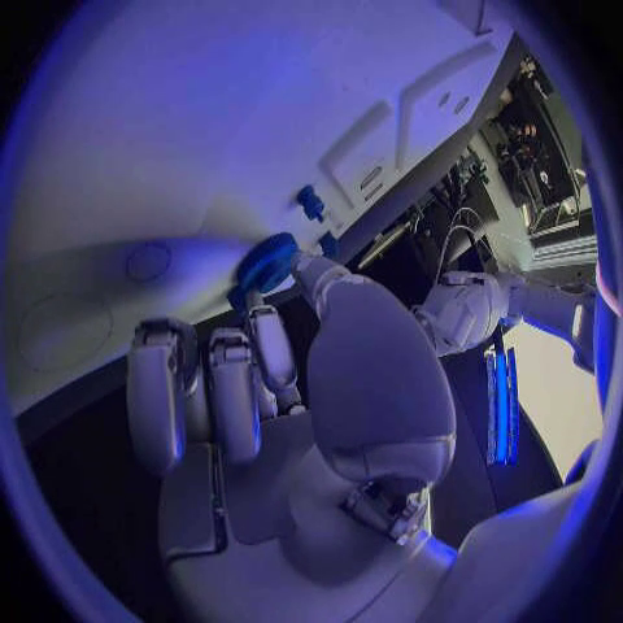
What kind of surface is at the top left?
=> a smooth, pale work surface
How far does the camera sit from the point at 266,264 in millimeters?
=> 139 millimeters
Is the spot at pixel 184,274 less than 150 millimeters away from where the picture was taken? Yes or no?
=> yes
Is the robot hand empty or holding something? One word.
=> Holding
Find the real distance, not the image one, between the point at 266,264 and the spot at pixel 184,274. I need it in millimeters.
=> 65 millimeters
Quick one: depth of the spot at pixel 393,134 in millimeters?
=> 96 millimeters
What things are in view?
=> A robot hand with pale fingers, a round blue part, a small blue peg-like piece, a pale surface with recesses, another robot arm and some dark equipment.
